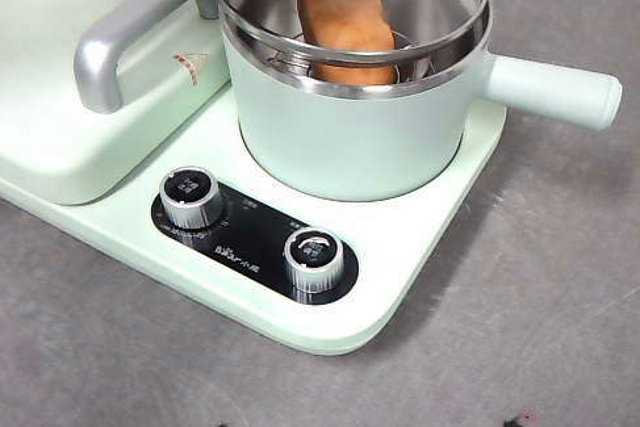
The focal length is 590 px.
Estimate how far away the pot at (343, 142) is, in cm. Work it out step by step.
Actual span: about 22.2 cm
Opposite edges: (235, 94), (620, 94)
Apparent span = 620 - 235 = 385 px
Distance = focal length * actual span / apparent span = 590 * 22.2 / 385 = 34.0 cm
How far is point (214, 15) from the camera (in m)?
0.399
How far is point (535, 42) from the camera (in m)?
0.558
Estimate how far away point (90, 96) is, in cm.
34.2
